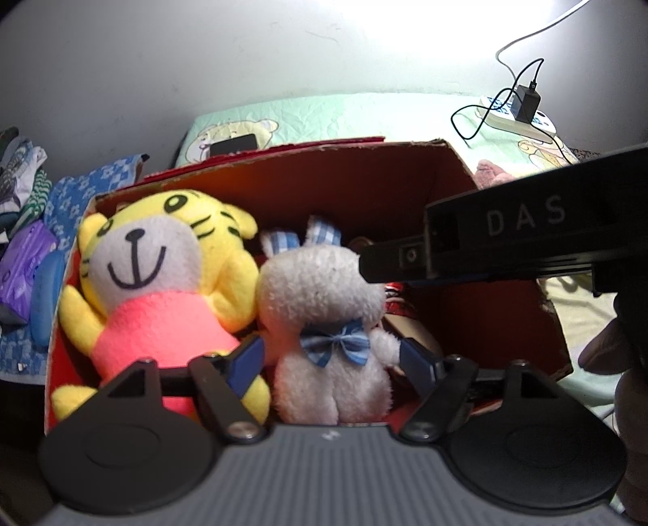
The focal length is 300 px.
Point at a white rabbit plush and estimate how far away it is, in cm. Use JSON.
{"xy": [320, 314], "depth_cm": 15.6}
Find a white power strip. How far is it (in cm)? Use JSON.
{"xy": [500, 119], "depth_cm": 45.9}
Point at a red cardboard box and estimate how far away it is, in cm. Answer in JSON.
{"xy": [374, 189], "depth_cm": 23.8}
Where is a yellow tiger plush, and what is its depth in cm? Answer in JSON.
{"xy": [167, 272], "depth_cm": 14.5}
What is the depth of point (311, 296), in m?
0.15
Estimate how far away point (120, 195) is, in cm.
18.2
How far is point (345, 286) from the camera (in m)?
0.16
